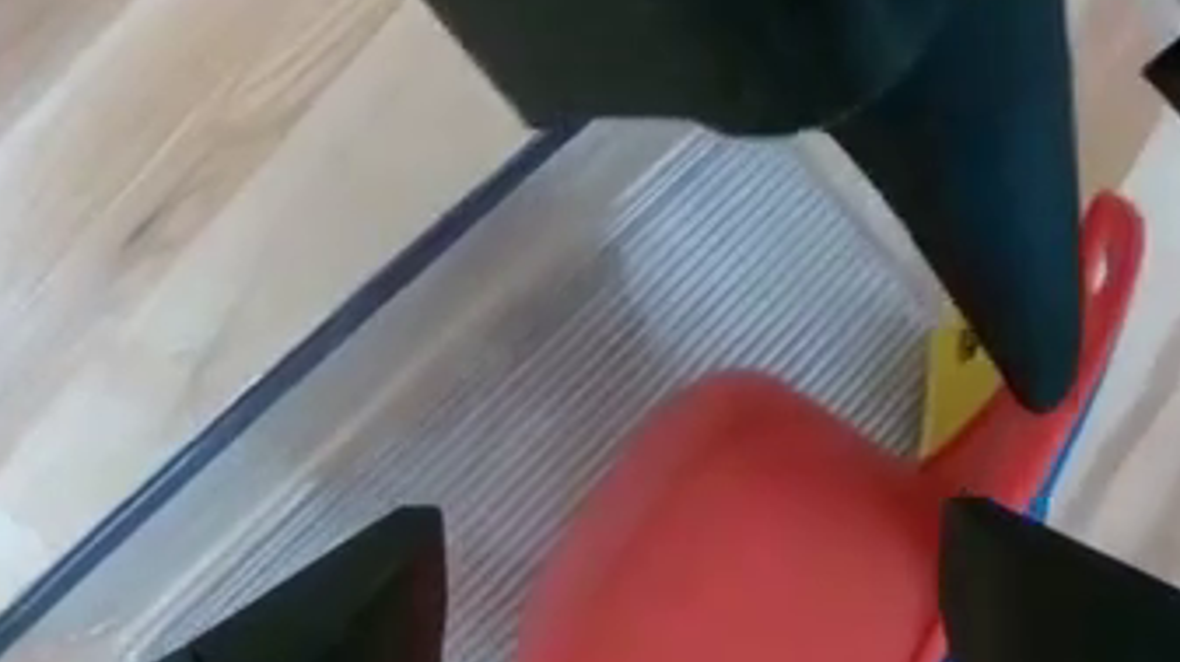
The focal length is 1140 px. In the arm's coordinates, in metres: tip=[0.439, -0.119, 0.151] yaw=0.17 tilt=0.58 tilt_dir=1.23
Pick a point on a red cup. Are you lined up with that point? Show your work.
Red cup: pixel (733, 593)
Going straight down, the gripper lands at: (427, 537)
Error right in the picture ≈ 0.039 m
Error up in the picture ≈ -0.009 m
Picture right, in the arm's axes = (cos(yaw), sin(yaw)) = (cos(0.17), sin(0.17)) = (0.986, 0.169)
Picture up, in the arm's axes = (-sin(yaw), cos(yaw)) = (-0.169, 0.986)
Move = error right × picture right + error up × picture up = 0.039 × (0.986, 0.169) + (-0.009) × (-0.169, 0.986) = (0.040, -0.002) m
New position = tip + move = (0.439, -0.119) + (0.040, -0.002) = (0.479, -0.121) m
Distance to move = √(0.040² + (-0.002)²) = 0.040 m
Lined up (within 0.02 m)? 0.040 ≥ 0.02, so no
